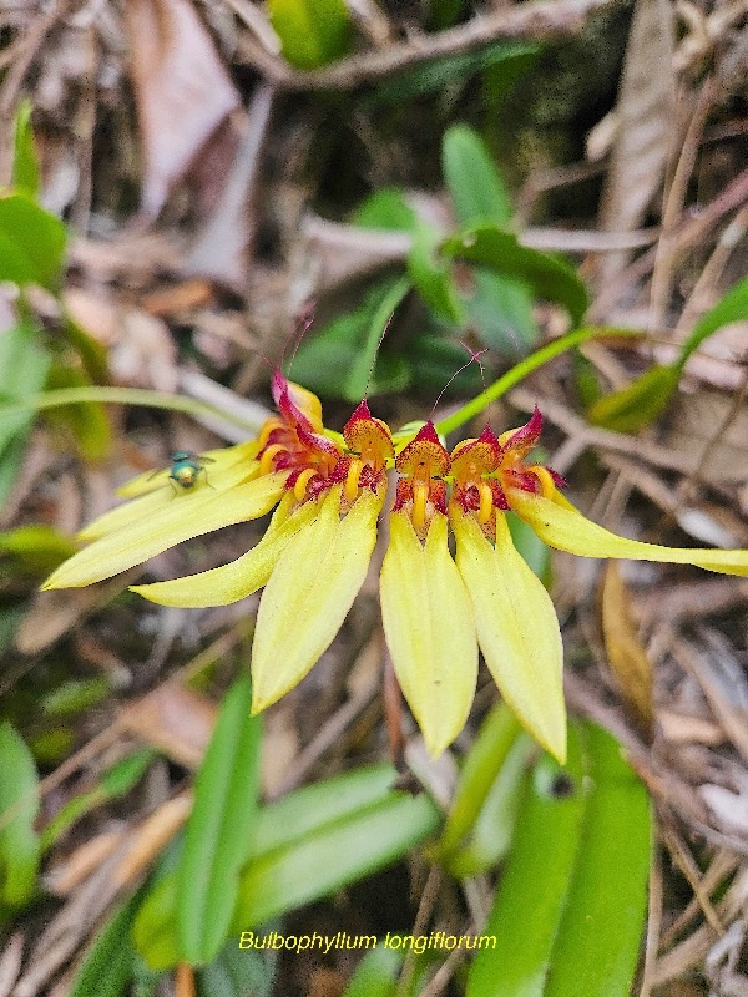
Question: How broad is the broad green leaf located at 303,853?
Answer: Probably around 0.5 inches.

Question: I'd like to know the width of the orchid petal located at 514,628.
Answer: About 0.3 inches.

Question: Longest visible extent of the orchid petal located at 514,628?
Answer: Roughly 1.0 inches at its longest.

